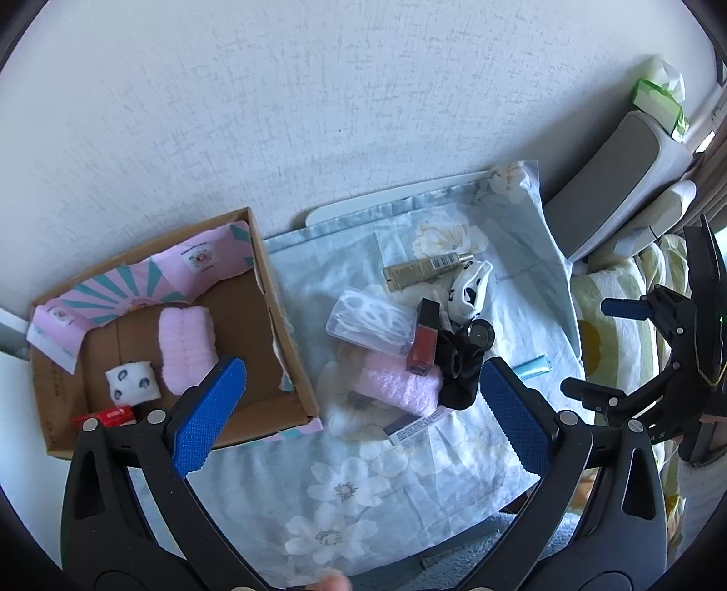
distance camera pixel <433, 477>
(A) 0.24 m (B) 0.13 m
A
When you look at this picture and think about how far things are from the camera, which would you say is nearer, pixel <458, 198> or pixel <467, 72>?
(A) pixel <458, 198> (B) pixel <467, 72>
B
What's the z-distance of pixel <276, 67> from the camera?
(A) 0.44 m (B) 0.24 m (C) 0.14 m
C
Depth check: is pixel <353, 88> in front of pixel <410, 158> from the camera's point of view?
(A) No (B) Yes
B
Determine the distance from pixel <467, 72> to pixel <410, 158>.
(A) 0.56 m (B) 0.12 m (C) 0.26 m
B
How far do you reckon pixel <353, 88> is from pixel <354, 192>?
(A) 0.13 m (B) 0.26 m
A
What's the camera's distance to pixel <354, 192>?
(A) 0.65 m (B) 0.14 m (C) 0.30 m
C
